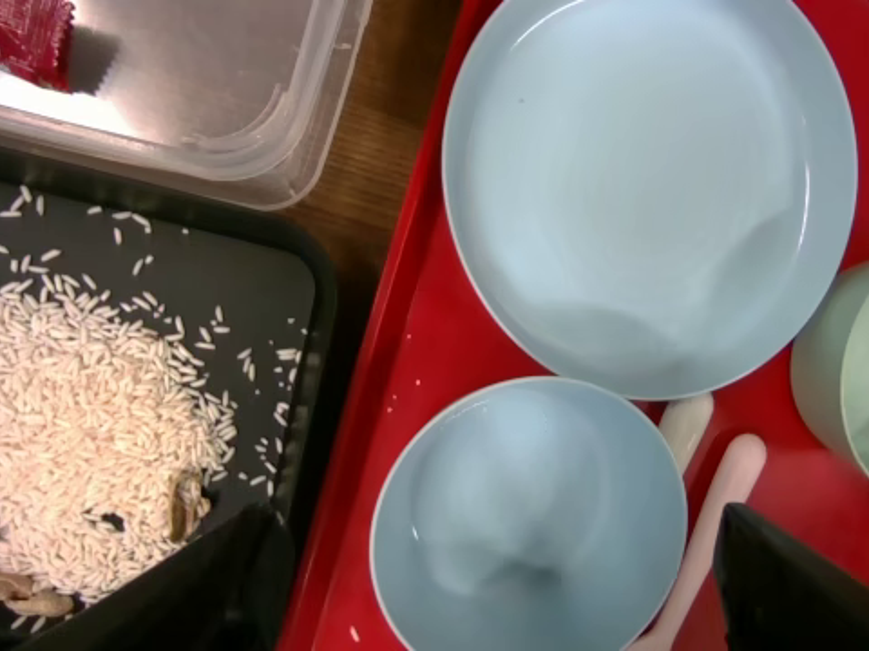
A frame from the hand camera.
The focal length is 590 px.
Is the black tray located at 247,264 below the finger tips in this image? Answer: No.
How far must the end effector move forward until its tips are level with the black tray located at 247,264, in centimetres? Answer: I'd say 14.1 centimetres.
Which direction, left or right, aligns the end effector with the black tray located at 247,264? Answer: Left for the black tray located at 247,264.
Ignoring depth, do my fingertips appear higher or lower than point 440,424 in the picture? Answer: The fingertips are lower in the picture.
